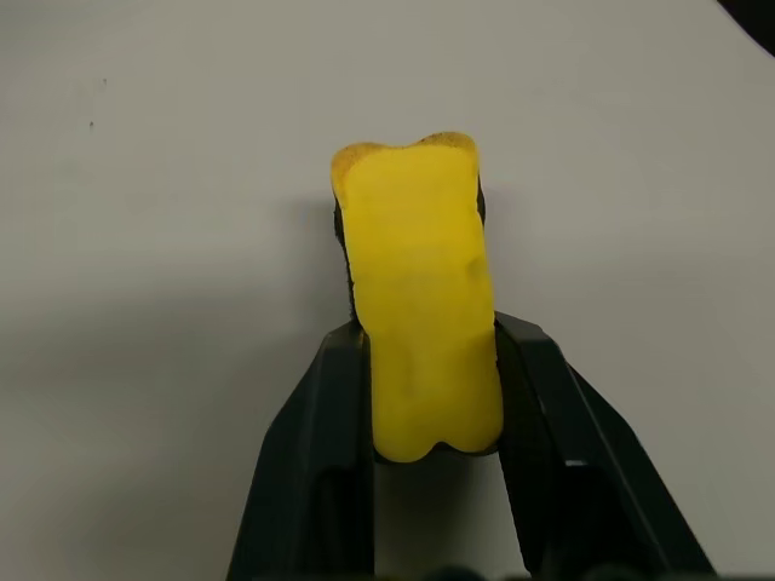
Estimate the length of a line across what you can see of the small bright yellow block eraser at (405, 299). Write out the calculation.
Actual size ≈ 2.7 cm
Edges: (355, 306), (492, 289)
Size in pixels = √((492 − 355)² + (306 − 289)²) = 138 px
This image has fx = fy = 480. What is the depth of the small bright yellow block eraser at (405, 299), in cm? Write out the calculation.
Distance from the camera = focal length × actual size ÷ size in pixels = 480 × 2.7 ÷ 138 = 9.4 cm
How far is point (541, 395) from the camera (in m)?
0.069
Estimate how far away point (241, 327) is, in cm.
11.5
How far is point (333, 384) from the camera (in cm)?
7.4
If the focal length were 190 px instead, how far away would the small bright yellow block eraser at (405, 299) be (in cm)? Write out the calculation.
Distance from the camera = focal length × actual size ÷ size in pixels = 190 × 2.7 ÷ 138 = 3.7 cm
